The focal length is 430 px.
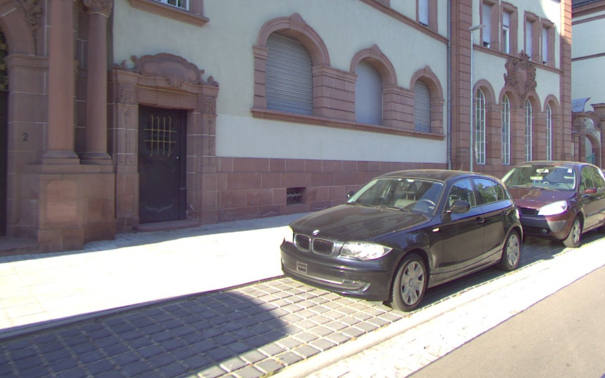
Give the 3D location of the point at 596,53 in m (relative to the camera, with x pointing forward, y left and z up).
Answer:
(37.71, -25.19, 11.26)

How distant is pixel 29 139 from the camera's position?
21.7 ft

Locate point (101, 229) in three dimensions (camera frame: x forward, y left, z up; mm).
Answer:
(7093, 3384, -661)

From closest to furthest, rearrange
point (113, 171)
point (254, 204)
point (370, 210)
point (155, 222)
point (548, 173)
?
point (370, 210), point (113, 171), point (155, 222), point (254, 204), point (548, 173)

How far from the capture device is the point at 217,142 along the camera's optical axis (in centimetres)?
955

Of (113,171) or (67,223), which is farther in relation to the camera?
(113,171)

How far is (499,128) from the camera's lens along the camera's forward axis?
68.9 ft

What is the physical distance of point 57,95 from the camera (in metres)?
6.28

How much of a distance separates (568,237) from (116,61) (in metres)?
8.99

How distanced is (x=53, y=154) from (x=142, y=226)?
7.50 feet

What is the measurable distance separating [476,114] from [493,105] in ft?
5.31

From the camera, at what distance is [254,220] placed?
32.3 ft

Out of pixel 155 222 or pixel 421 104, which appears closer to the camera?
pixel 155 222

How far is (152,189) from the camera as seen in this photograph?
28.7 feet

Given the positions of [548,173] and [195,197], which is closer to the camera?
[195,197]

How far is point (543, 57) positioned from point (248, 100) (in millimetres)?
19928

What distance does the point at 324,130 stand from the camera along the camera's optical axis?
1246cm

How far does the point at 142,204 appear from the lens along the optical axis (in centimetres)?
857

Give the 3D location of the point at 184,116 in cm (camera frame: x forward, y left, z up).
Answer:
(916, 259, 153)

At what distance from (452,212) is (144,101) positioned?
6.11 metres

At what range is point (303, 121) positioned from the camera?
461 inches

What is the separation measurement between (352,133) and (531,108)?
1481 centimetres

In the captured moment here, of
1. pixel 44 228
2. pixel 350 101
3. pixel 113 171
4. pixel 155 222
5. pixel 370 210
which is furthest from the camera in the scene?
pixel 350 101
